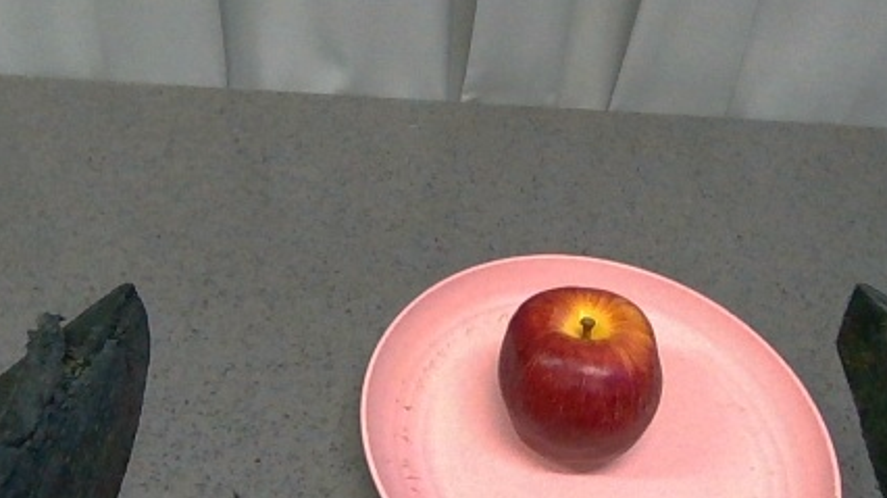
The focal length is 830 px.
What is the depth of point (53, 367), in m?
0.08
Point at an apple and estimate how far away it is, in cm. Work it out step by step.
Position in the image: (579, 357)
Edge pixels: (579, 286), (579, 469)
Span in the image = 469 − 286 = 183 px
Physical span ≈ 8.4 cm
Distance from the camera = focal length × physical span / span in the image = 830 × 8.4 / 183 = 38.1 cm
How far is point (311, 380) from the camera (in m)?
0.44
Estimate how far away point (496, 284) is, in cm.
48.3
